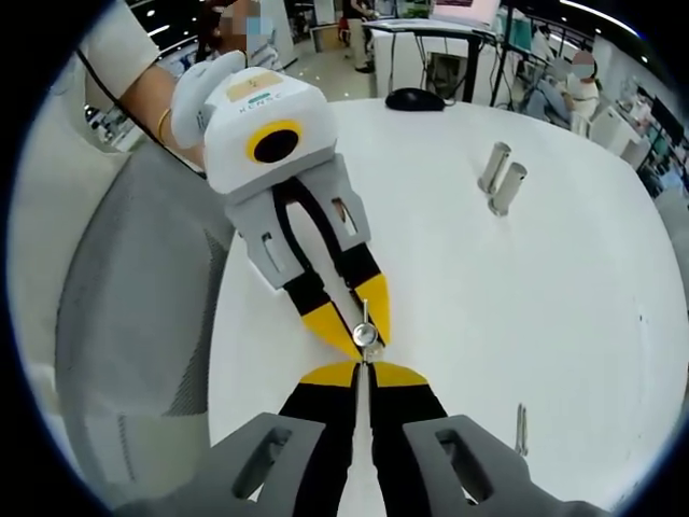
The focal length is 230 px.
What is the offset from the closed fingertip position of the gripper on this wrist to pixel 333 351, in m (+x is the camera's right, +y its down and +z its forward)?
(-0.022, 0.011, 0.050)

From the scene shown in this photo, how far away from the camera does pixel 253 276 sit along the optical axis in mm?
214

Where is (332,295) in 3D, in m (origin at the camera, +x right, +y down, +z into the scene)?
(-0.021, 0.029, 0.197)

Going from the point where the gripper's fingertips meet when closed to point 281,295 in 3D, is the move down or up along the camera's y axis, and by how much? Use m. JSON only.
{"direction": "up", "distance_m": 0.031}

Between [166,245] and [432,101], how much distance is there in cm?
45.6

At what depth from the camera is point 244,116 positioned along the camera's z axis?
2.71 inches

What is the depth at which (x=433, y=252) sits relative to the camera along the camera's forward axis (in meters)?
0.206

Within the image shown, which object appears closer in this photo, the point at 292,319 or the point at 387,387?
the point at 387,387

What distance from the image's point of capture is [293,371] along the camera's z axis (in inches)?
6.68

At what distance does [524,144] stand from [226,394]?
54.8cm

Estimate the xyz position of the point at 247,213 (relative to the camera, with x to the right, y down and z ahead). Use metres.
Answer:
(-0.066, -0.030, 0.125)

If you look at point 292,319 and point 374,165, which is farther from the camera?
point 374,165

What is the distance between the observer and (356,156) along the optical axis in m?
0.280

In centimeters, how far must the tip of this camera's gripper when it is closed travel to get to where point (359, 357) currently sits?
1.3

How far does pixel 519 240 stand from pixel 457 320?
0.120 m

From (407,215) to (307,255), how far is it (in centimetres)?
10.9

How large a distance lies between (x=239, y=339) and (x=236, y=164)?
0.530 feet

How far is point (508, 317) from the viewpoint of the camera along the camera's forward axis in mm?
169

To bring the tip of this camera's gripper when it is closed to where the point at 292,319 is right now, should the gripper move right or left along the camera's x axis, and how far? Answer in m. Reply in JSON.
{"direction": "left", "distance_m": 0.060}

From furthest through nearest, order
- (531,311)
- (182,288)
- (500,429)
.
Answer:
(182,288)
(531,311)
(500,429)

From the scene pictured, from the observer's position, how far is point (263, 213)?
0.128 m

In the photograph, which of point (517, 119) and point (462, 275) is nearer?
point (462, 275)

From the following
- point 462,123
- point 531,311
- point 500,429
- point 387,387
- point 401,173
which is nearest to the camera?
point 387,387

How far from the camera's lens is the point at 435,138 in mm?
289

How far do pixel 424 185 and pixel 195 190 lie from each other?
10.60 inches

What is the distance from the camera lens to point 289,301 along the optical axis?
0.651 feet

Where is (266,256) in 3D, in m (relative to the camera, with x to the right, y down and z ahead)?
(-0.053, -0.003, 0.128)
